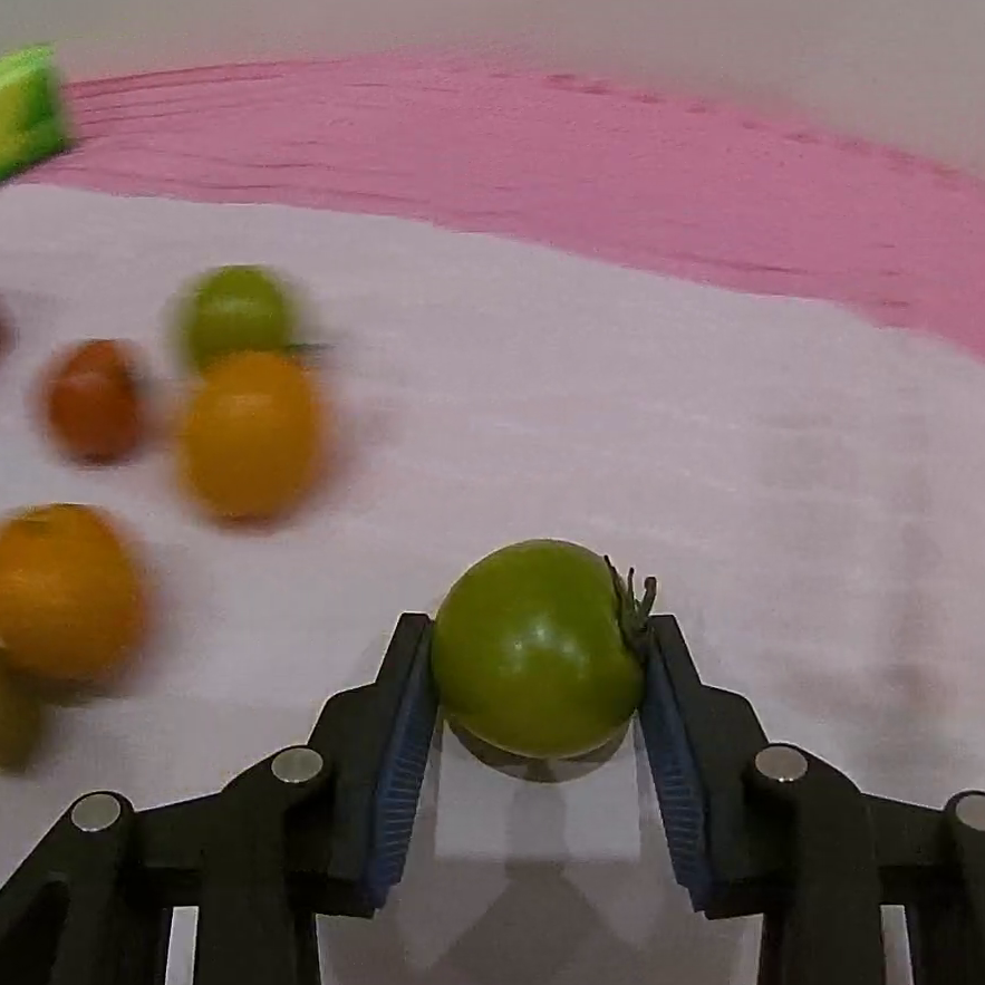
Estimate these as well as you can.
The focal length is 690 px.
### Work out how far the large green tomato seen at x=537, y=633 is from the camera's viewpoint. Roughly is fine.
Roughly 9 cm

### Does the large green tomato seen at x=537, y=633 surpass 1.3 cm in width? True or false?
True

